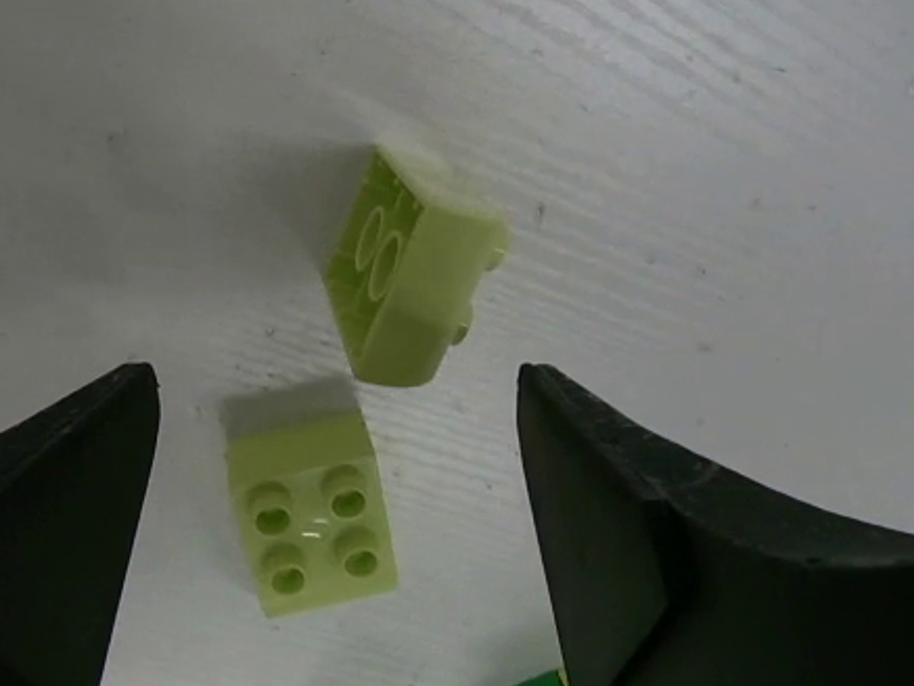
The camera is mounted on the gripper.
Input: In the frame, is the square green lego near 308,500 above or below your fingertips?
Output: below
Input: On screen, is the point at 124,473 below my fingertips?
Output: yes
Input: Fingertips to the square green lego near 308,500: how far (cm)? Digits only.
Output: 3.6
